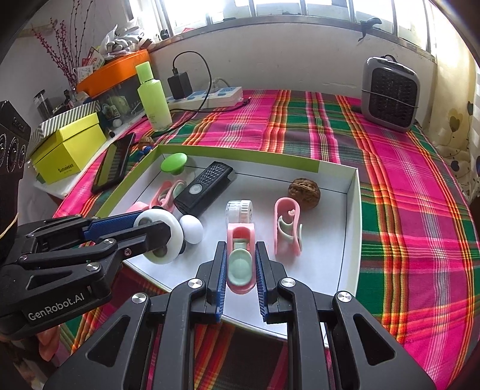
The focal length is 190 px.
(1) In the picture, is the white egg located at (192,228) further left or further right than the walnut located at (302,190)? Format: JSON
Solution: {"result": "left"}
(2) Does the walnut have a width above 1 cm? Format: JSON
Solution: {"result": true}
